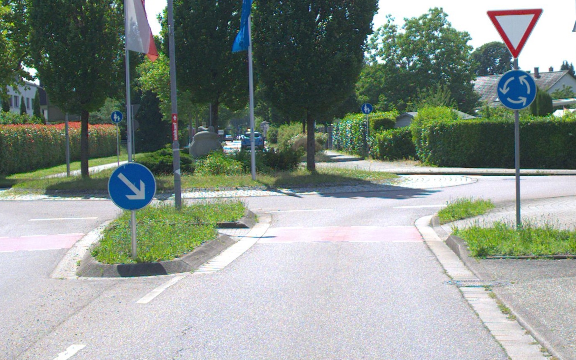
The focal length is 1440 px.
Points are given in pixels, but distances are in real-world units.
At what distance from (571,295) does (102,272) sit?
591 cm

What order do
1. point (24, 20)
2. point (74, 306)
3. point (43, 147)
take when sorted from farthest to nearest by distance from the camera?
point (43, 147)
point (24, 20)
point (74, 306)

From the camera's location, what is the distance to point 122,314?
13011mm

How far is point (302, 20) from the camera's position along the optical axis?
41.9 m

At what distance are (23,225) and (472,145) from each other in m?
34.5

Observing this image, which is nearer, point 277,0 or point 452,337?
point 452,337

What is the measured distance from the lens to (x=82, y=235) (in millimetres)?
25596

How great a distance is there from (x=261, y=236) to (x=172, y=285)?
8.72 metres

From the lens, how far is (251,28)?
4886cm

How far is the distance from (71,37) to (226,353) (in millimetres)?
33308

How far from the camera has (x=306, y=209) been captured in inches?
1255

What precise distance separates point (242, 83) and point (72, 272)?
3192 centimetres

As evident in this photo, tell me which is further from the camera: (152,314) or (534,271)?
(534,271)

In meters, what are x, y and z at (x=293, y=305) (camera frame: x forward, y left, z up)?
(13.74, -0.06, -1.19)

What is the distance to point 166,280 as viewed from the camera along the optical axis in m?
16.1

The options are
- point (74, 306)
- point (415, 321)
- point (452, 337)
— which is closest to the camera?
point (452, 337)

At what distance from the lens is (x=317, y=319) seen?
12618 millimetres

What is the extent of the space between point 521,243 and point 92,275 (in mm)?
5931

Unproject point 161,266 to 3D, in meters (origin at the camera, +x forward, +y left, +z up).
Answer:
(17.30, 1.52, -1.03)

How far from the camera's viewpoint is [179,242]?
1848 cm

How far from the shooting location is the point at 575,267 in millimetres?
17305

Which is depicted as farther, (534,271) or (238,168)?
(238,168)

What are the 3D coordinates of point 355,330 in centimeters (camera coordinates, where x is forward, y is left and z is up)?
(1194, -56, -124)
